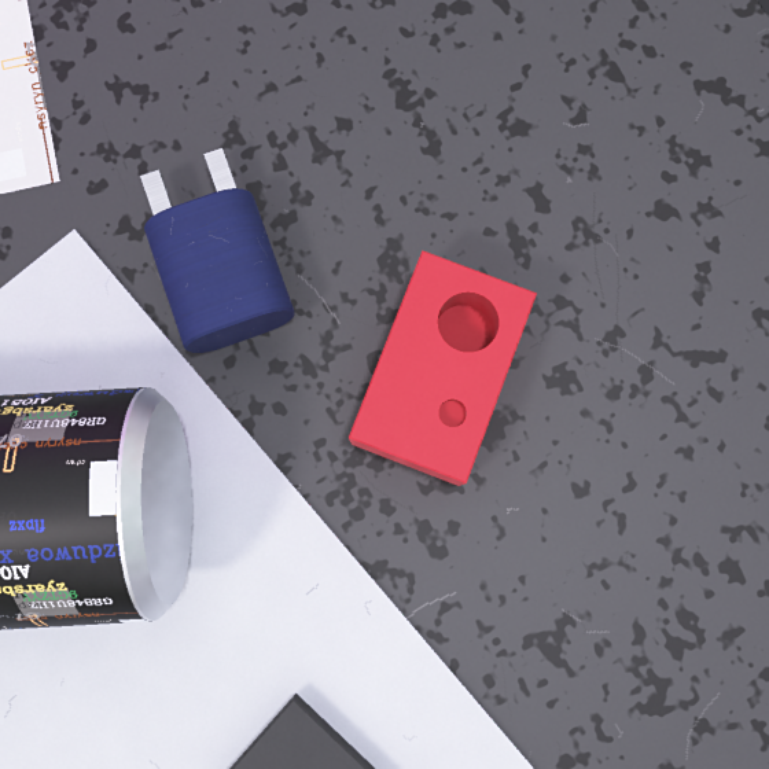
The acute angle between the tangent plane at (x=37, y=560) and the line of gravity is 66 deg.
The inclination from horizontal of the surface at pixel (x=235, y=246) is 6 deg.
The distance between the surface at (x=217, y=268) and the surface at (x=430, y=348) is 71 millimetres.
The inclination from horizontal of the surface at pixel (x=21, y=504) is 1 deg.
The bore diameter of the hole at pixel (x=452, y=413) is 8 millimetres.
